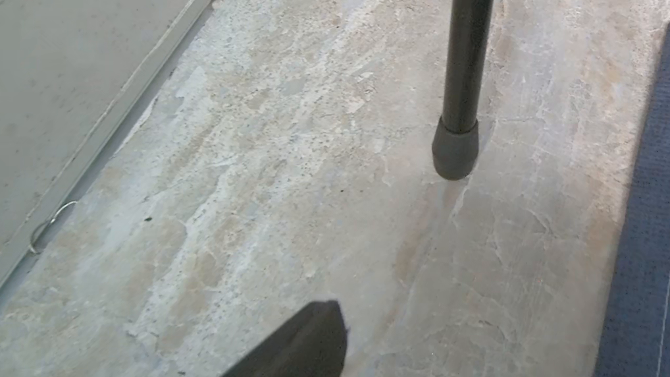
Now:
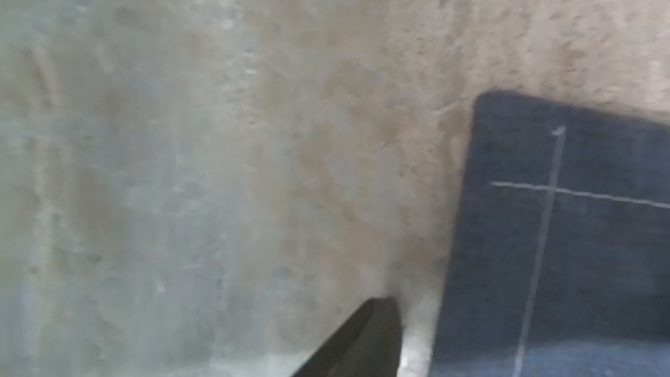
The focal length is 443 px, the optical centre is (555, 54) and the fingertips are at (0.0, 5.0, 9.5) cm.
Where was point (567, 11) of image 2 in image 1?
out of view
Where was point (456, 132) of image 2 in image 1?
[658, 38]
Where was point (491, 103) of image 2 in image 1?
out of view
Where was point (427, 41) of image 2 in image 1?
[647, 9]
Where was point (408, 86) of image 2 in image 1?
[639, 21]
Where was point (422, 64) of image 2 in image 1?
[645, 15]
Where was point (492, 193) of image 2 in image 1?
out of view
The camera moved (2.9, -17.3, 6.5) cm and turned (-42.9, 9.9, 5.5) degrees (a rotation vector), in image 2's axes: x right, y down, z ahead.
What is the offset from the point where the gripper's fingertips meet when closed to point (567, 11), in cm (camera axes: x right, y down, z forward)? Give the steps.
Match in image 1: out of view, so can't triangulate
Depth by eye ~ 9.2 cm
Right of the camera = (x - centre x) * depth / focal length = (567 - 555) * 9.2 / 443 = 0.2 cm
Down from the camera = (y - centre y) * depth / focal length = (11 - 54) * 9.2 / 443 = -0.9 cm
Offset = (right, down, depth) - fingertips = (0.2, -0.9, 9.2) - (0.0, 5.0, 9.5) = (0.2, -5.9, -0.3) cm
Between the fingers? no
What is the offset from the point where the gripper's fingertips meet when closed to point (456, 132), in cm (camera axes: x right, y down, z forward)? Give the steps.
Match in image 1: (658, 38)
Lens distortion: small
Without the rotation = (658, 38) rotated by (42.9, -9.9, -5.5) degrees = (578, -393)
Disparity in y = -393 - 132 = -525 px
Pixels from centre = -393 - 54 = -447 px
Depth = (focal length * move down - pixels from centre * move ahead) / disparity = (443 * (-17.3) - (-447) * 6.5) / (-525) = (-7663.9 - (-2905.5)) / (-525) = -4758.4 / (-525) = 9.1 cm
Right of the camera = (x - centre x) * depth / focal length = (456 - 555) * 9.1 / 443 = -2.0 cm
Down from the camera = (y - centre y) * depth / focal length = (132 - 54) * 9.1 / 443 = 1.6 cm
Offset = (right, down, depth) - fingertips = (-2.0, 1.6, 9.1) - (0.0, 5.0, 9.5) = (-2.0, -3.4, -0.4) cm
Between the fingers? no
